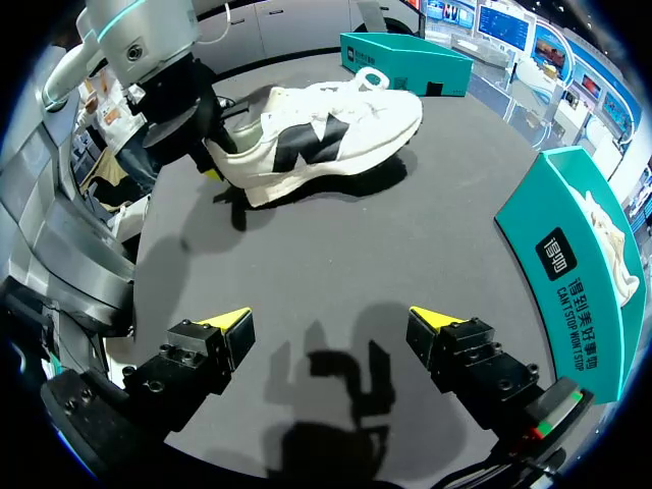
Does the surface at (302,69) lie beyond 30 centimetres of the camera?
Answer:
yes
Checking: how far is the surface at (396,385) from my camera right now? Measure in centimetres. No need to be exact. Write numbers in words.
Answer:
eighteen centimetres
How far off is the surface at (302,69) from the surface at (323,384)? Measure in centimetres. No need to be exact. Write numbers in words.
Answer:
ninety-three centimetres
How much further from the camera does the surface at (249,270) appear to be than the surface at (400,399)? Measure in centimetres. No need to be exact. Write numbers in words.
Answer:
nine centimetres
